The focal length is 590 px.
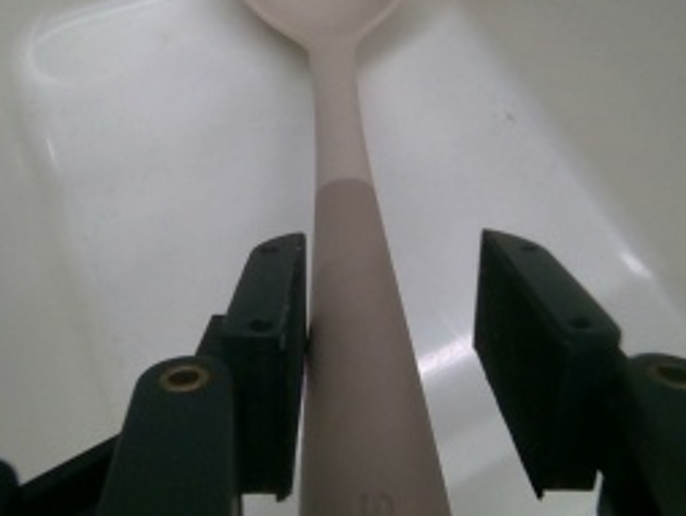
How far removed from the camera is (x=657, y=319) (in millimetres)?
195

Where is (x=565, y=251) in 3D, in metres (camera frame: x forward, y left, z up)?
(0.204, -0.077, 0.002)

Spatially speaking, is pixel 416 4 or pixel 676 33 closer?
pixel 676 33

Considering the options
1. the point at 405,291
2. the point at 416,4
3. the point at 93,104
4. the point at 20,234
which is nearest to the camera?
the point at 20,234

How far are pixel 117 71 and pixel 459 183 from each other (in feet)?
0.457

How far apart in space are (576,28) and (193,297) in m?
0.158

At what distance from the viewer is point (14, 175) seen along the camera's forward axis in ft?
0.596

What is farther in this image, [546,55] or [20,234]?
[546,55]

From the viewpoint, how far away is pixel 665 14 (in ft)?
0.556

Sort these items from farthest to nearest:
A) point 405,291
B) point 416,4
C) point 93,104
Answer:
point 416,4, point 93,104, point 405,291

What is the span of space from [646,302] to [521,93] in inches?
3.61

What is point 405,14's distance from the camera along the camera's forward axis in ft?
0.815

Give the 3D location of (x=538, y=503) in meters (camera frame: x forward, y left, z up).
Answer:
(0.168, -0.055, -0.070)

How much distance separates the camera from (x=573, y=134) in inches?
8.54

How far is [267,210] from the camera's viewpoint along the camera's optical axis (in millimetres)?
205

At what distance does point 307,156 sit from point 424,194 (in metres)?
0.045

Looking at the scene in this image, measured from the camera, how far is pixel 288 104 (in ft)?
0.738

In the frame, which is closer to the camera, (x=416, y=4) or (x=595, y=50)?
(x=595, y=50)

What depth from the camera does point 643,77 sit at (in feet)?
0.601

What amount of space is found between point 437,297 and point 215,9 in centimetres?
15.2

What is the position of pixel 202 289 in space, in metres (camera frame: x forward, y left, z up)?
(0.192, 0.046, -0.010)

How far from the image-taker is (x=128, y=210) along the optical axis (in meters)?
0.202

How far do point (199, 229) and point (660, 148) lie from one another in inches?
6.02
